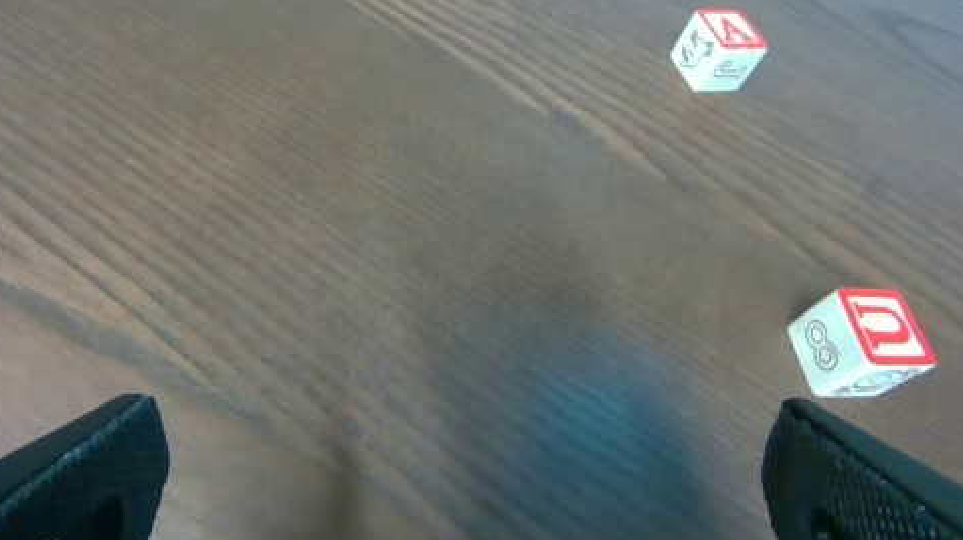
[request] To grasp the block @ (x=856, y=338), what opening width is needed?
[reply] 1.7 in
